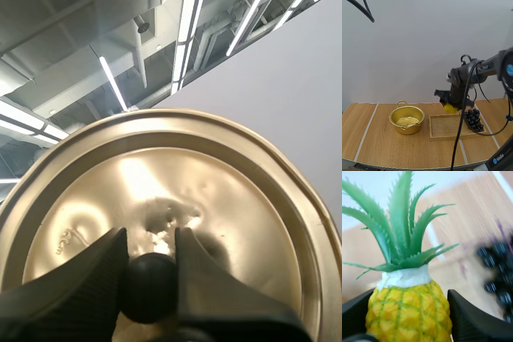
The camera sees point (34, 73) at a depth of 2.1 m.
Judging by eye, point (256, 56) is 0.4 m from the camera.
Point (37, 20) is at a depth of 1.8 m.
In this photo, of point (142, 95) and point (51, 68), the more distant one is point (142, 95).
